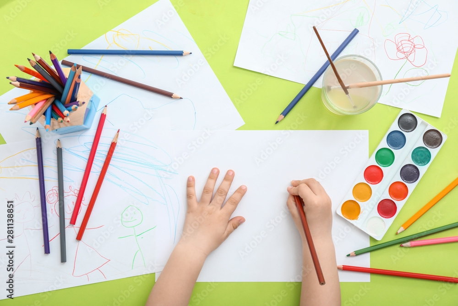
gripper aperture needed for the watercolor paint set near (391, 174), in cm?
7.7
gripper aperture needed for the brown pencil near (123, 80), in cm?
0.7
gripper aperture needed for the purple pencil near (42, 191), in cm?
0.7
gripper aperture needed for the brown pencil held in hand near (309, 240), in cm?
0.7
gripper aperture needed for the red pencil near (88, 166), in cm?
0.7
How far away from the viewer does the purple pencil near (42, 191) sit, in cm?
46.5
